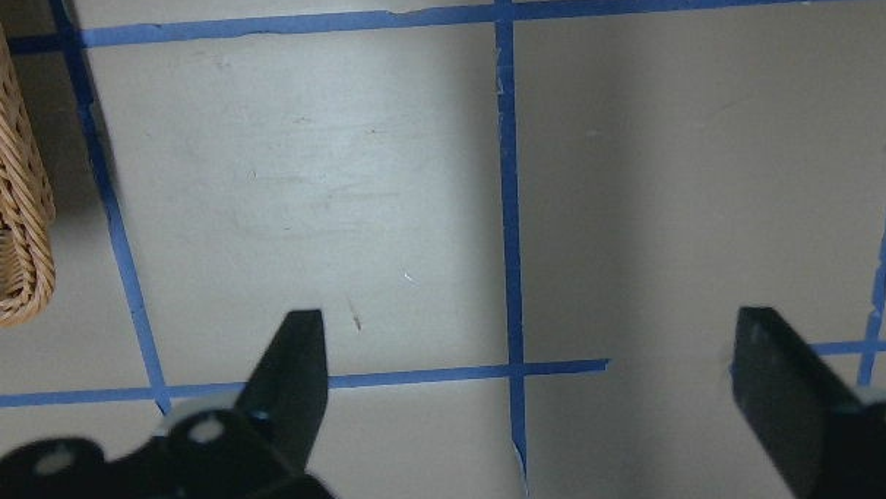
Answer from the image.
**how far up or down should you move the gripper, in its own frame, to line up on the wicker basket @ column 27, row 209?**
0.023 m down

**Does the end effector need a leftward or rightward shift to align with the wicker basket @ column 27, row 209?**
left

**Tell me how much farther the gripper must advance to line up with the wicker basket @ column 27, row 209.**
roughly 0.168 m

